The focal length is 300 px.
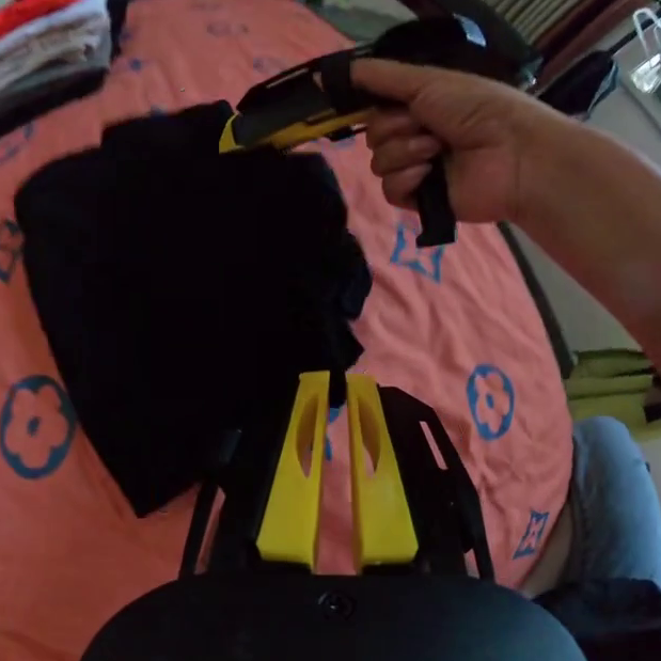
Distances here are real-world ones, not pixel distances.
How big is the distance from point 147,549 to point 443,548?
172 mm

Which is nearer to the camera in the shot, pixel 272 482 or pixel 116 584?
pixel 272 482

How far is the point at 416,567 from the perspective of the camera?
5.2 cm

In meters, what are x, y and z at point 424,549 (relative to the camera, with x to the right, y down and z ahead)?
(0.022, 0.049, 0.055)

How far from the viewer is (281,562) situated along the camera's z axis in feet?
0.176

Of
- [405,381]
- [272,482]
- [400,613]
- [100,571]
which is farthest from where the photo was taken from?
[405,381]

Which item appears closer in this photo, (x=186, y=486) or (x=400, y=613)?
(x=400, y=613)

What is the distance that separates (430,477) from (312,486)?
0.033m

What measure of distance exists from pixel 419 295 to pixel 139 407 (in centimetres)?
22.2

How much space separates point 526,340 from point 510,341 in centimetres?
3.3

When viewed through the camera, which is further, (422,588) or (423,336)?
(423,336)

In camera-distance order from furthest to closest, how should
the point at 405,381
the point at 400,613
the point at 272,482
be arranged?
the point at 405,381
the point at 272,482
the point at 400,613

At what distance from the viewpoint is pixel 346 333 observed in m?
0.208

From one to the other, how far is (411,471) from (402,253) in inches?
8.39

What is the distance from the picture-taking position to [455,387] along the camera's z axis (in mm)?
231

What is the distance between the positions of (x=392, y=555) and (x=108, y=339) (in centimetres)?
18.7

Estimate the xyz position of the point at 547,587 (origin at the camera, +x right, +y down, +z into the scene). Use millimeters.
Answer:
(266, 292, 212)

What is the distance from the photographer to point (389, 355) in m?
0.218

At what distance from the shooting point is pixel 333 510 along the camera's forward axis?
17.1 cm

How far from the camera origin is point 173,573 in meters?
0.126

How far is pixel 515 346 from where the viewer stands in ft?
0.907

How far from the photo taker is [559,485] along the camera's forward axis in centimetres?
26.4

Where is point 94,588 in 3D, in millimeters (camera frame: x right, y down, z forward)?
(-146, 151, 101)
